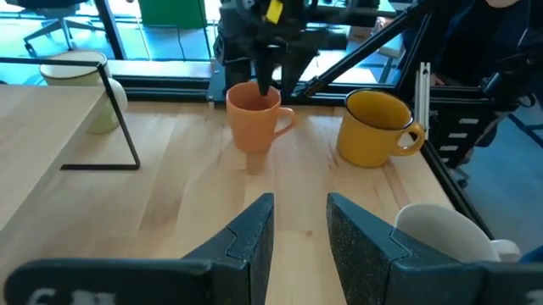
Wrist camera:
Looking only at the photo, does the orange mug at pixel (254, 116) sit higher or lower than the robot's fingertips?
Higher
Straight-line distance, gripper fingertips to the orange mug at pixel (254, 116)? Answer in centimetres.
Approximately 32.5cm
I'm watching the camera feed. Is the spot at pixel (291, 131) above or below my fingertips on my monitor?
Above
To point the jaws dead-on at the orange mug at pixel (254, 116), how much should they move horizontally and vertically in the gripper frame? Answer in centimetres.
4.2cm left; 3.3cm down
